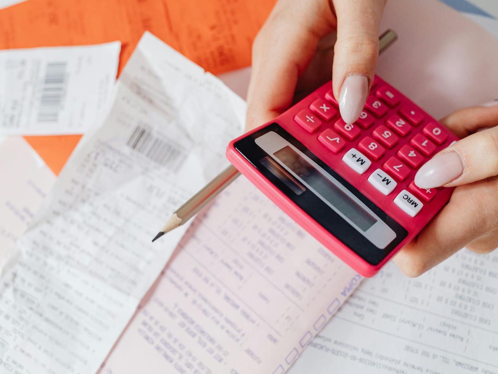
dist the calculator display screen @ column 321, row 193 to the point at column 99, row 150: 13 cm.
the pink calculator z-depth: 23 cm.
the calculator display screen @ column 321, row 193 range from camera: 22 cm.
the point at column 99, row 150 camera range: 30 cm.
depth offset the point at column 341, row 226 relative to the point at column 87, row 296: -6 cm.
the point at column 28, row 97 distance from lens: 33 cm.
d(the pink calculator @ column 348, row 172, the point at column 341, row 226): 3 cm.
